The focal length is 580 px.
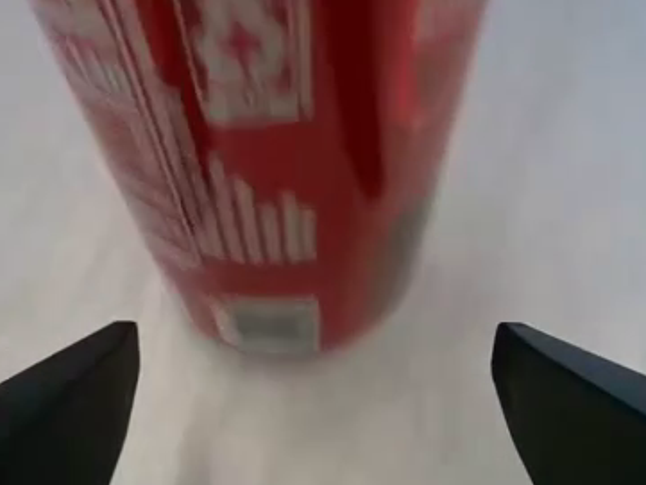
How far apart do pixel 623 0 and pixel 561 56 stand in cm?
3.6

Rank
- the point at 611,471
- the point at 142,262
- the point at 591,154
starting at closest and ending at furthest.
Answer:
the point at 611,471 → the point at 142,262 → the point at 591,154

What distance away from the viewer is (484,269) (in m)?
0.16

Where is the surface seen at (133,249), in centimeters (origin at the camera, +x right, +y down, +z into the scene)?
(-5.3, 0.2, 15.6)

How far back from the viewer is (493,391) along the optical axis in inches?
5.58

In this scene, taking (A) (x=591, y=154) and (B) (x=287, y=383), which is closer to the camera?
(B) (x=287, y=383)

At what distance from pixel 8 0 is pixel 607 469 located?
9.25 inches

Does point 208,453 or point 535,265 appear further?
point 535,265

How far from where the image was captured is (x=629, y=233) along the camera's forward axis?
16.4cm

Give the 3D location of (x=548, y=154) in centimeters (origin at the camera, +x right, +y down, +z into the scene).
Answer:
(6.4, -2.5, 17.6)

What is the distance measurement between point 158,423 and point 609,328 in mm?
112

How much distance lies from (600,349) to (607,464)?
78 mm

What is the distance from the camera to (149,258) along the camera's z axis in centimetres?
15.5

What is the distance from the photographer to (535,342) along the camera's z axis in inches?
3.76

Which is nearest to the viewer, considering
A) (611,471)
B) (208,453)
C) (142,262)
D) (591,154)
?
(611,471)

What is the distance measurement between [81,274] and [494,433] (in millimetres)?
111

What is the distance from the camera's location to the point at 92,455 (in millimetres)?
85

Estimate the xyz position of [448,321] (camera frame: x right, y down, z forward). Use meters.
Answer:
(0.030, 0.020, 0.150)

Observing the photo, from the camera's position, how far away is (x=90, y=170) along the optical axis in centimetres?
16.8

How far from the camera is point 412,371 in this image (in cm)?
14.3

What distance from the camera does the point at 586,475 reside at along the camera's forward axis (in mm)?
81

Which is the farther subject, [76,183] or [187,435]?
[76,183]
